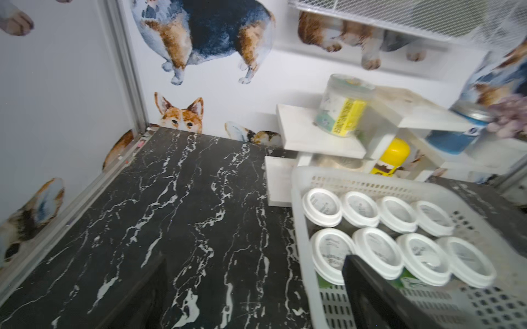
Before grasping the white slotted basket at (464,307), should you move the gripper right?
yep
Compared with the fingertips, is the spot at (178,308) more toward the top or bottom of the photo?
bottom
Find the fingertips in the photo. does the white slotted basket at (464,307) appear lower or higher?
lower
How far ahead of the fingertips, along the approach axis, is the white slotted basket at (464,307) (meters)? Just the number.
0.108
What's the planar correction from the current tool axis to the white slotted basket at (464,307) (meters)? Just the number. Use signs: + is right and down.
(0.346, 0.257)
